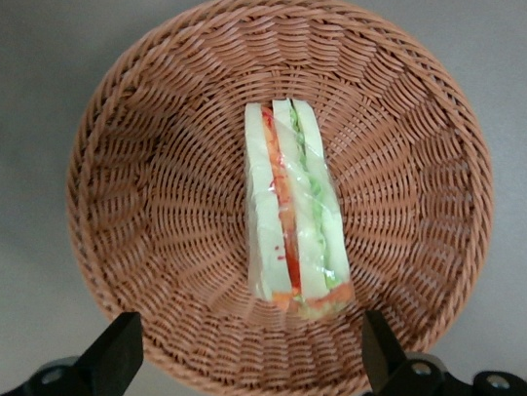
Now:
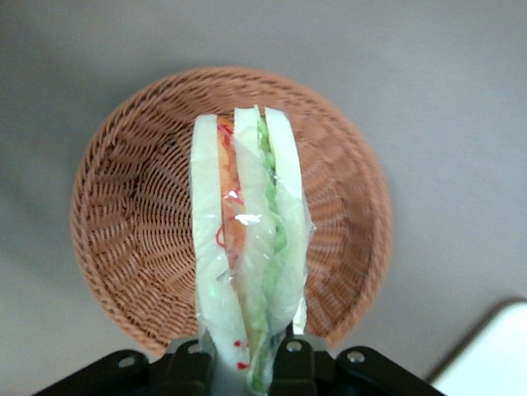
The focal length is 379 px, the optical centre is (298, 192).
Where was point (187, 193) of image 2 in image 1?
[222, 166]
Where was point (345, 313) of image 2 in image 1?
[413, 338]
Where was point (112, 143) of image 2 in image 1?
[134, 83]
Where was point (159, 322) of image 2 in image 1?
[168, 326]
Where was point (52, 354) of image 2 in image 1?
[23, 351]
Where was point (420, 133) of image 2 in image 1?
[525, 117]
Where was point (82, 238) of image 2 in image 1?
[79, 209]
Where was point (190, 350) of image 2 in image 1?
on the gripper
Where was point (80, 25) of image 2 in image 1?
out of view
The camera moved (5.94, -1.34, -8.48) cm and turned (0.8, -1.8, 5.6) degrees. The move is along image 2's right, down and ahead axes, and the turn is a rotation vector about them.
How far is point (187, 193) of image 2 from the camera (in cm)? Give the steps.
Match in image 1: (222, 166)
Lens distortion: small
Corrected for the turn = (222, 166) rotated by (-0.8, 1.8, -5.6) degrees = (232, 178)
Shift in x = 232 − 187 = 45 px
Pixels from centre = 232 − 298 = -66 px
Depth = (focal length × move right − pixels from centre × move ahead) / shift = (379 × 5.94 − (-66) × (-8.48)) / 45 = (2251.26 − 559.68) / 45 = 1691.58 / 45 = 37.6 cm
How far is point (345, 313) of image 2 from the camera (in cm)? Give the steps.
Match in image 1: (413, 338)
Lens distortion: small
Corrected for the turn = (413, 338) rotated by (-0.8, 1.8, -5.6) degrees = (441, 333)
Shift in x = 441 − 345 = 96 px
Pixels from centre = 441 − 298 = 143 px
Depth = (focal length × move right − pixels from centre × move ahead) / shift = (379 × 5.94 − 143 × (-8.48)) / 96 = (2251.26 − (-1212.64)) / 96 = 3463.9 / 96 = 36.1 cm
